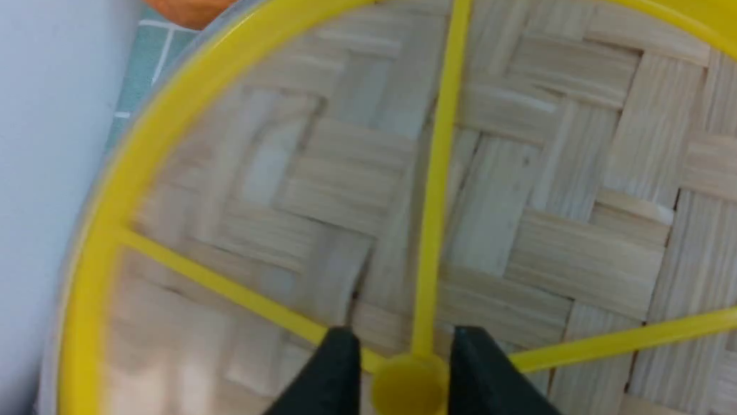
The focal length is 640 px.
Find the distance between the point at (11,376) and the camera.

29.9 centimetres

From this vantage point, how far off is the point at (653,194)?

12.9 centimetres

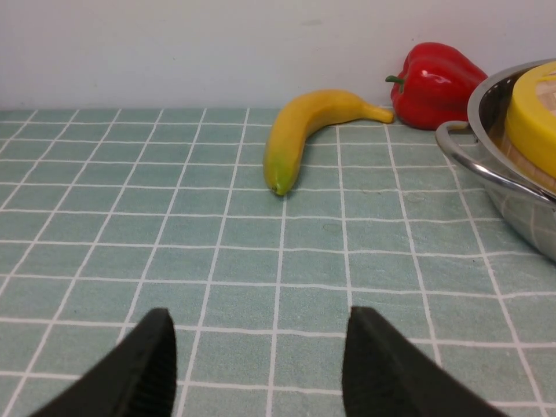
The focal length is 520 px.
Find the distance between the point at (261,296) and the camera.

34.7 centimetres

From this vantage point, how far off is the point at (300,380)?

29.3 centimetres

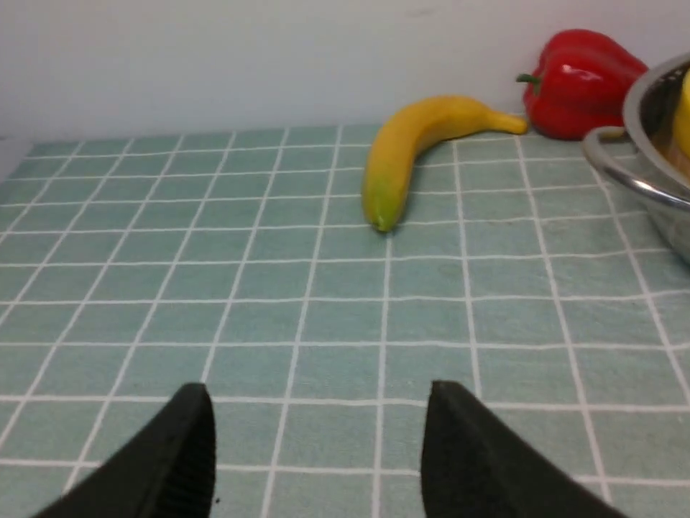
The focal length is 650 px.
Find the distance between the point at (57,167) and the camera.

56.9 centimetres

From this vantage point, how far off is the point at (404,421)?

31.1 centimetres

